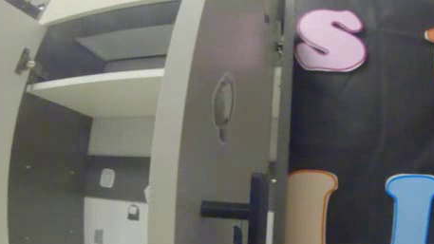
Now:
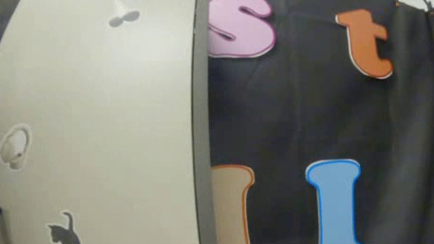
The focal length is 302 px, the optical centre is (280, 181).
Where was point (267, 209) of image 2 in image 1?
[344, 214]
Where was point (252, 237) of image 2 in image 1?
[327, 238]
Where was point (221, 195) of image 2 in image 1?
[299, 198]
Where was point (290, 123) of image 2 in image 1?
[376, 136]
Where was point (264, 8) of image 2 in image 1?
[355, 23]
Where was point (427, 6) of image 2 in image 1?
out of view
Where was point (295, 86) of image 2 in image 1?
[384, 100]
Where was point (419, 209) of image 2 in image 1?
out of view
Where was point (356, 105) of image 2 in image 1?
out of view
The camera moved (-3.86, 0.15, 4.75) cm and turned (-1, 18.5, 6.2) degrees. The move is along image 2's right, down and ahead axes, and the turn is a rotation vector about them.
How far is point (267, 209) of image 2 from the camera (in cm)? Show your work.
In image 1: (344, 214)
Lens distortion: too large to triangulate
Depth ≈ 66.5 cm
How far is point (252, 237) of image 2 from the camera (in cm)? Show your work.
In image 1: (327, 238)
Lens distortion: too large to triangulate
Depth ≈ 65.5 cm
